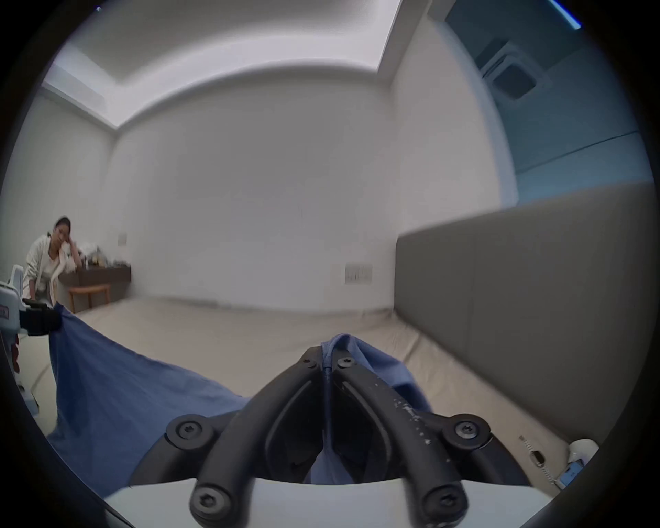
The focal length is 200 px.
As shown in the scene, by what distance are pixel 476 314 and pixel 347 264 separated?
878mm

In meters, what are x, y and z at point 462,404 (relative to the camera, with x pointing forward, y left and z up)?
(0.337, -0.339, -0.359)

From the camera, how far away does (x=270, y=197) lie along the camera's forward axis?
1.233m

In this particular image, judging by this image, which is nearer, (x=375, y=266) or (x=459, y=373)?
(x=459, y=373)

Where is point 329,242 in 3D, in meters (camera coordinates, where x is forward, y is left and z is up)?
(1.266, 0.003, 0.141)

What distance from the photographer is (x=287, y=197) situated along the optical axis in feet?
4.067

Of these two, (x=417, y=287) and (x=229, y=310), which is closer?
(x=417, y=287)

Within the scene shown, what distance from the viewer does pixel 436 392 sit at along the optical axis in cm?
41.4

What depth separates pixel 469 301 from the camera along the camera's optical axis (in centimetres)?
52.3

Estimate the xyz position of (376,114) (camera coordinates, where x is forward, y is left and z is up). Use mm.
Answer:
(1234, -367, 1201)

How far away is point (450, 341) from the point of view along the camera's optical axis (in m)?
0.599

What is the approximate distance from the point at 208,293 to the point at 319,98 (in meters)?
1.748

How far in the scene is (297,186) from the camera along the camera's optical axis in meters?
1.240

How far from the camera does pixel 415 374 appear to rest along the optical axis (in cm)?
52.2

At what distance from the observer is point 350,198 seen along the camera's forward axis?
4.133 feet

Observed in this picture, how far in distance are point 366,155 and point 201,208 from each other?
49.98 inches

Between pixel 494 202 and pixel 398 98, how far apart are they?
1263 millimetres

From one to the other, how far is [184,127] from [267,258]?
5.021 feet

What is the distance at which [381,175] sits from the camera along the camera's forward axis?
1.261 metres

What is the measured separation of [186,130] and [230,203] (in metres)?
0.978

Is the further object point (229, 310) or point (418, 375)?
point (229, 310)

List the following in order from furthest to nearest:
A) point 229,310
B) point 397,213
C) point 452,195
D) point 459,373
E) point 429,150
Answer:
point 397,213, point 229,310, point 429,150, point 452,195, point 459,373

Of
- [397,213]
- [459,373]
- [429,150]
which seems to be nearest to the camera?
[459,373]
